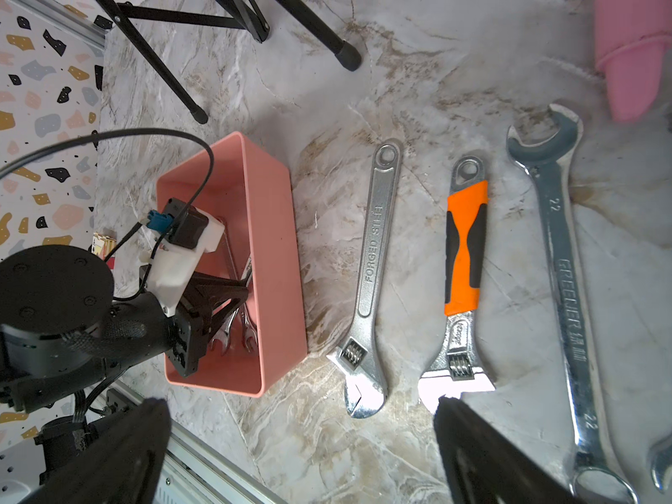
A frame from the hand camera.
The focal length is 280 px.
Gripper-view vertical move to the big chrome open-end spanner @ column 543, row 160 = up
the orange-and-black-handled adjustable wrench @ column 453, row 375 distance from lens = 22.8 cm
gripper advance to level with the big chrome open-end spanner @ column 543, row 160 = 15.1 cm
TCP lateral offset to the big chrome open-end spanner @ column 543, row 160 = 17.4 cm right
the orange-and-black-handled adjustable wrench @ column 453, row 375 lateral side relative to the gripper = right
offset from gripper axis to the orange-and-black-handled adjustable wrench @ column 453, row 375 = 12.0 cm right; 9.8 cm down
